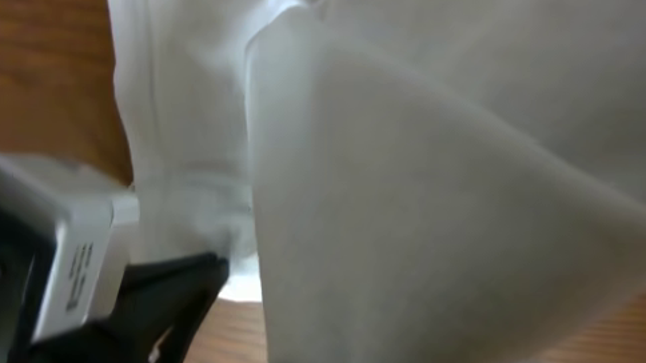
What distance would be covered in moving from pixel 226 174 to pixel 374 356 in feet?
0.619

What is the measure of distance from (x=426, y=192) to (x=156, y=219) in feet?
0.518

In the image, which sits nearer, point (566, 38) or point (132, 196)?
point (132, 196)

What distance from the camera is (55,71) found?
26.5 cm

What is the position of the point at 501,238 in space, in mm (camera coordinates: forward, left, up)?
(178, -75, -24)

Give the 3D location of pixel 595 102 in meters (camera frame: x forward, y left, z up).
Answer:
(0.200, -0.133, 0.039)

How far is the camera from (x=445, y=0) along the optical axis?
0.202m

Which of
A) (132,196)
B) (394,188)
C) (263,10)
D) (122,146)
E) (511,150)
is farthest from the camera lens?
(122,146)

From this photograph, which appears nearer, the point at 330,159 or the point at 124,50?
the point at 330,159

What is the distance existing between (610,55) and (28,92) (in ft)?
1.075

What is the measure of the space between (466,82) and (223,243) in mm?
156

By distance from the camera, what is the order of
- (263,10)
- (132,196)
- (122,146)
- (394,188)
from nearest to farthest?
(132,196) → (394,188) → (263,10) → (122,146)

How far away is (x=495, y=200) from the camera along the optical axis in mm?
183

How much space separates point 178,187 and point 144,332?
0.099m

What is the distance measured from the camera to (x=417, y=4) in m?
0.203

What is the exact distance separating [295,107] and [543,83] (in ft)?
0.394

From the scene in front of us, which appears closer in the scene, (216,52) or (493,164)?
(493,164)

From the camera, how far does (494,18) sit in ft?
0.656

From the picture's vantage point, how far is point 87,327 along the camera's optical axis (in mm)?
159

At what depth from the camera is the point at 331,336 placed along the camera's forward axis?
0.239 feet

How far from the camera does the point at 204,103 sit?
23.2cm

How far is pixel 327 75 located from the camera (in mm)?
189

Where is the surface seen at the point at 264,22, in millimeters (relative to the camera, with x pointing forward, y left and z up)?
(217, 29, 80)
